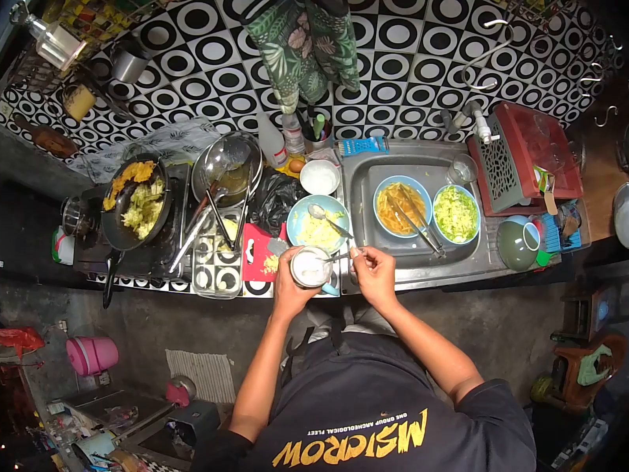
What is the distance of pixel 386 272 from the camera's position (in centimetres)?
43.8

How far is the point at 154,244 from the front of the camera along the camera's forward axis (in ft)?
2.16

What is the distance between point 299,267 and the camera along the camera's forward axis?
58.5 centimetres

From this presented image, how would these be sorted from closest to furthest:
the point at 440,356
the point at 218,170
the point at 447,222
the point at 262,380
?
the point at 440,356 < the point at 262,380 < the point at 447,222 < the point at 218,170

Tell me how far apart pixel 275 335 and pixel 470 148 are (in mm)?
914

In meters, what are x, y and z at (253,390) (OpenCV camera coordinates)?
(-0.123, 0.327, 0.421)

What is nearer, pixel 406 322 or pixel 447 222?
pixel 406 322

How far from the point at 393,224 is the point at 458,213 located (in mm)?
220

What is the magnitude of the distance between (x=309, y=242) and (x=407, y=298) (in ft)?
3.32

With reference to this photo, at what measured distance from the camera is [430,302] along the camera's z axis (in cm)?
145.2

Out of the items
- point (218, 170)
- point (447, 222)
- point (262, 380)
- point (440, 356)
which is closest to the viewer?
point (440, 356)

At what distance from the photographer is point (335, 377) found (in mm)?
348

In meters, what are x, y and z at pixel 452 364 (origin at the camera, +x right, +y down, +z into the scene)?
(0.268, 0.246, 0.362)

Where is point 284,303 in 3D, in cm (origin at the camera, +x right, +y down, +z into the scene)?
(-6.5, 14.8, 51.6)

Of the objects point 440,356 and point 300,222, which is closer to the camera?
point 440,356

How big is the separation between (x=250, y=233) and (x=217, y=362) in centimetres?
123.8

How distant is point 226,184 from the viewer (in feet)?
2.49

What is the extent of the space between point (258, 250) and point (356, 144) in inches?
18.81

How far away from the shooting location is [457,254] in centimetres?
80.1

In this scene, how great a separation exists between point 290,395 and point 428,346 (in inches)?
10.70

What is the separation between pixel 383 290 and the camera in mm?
435

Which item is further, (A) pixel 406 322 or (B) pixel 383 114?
(B) pixel 383 114

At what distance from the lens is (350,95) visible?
22.71 inches
